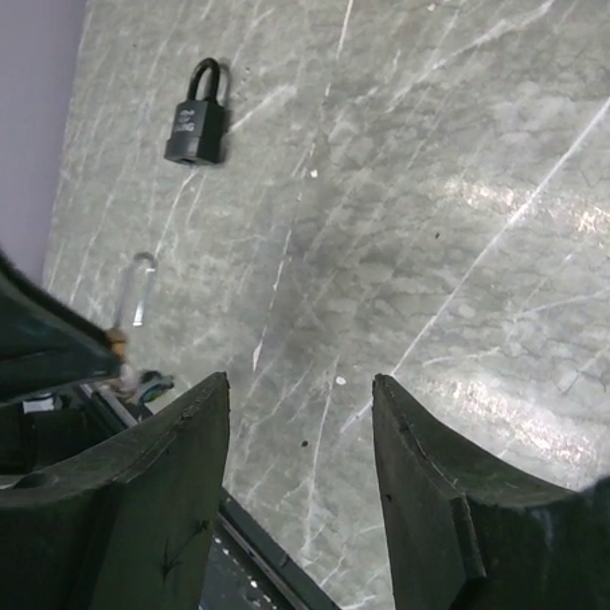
The sideways correction needed to align the end effector with the padlock at <194, 144> is 100 millimetres left.
In the pointing direction, the distance still to close between the jaws and the padlock at <194, 144> is 305 millimetres.
